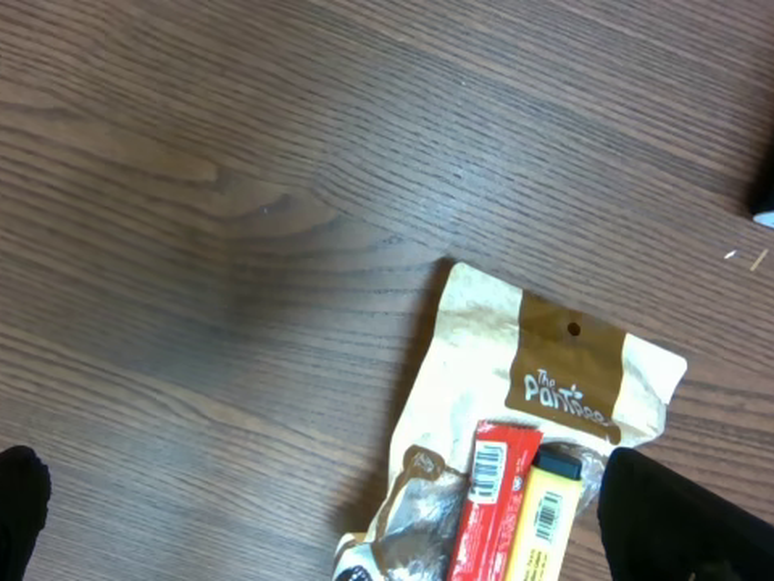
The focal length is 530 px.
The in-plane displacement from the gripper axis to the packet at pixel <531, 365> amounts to 11.0 cm right and 7.7 cm down.
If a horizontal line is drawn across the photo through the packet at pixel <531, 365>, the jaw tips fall below it.
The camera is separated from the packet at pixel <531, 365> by 26.3 cm.
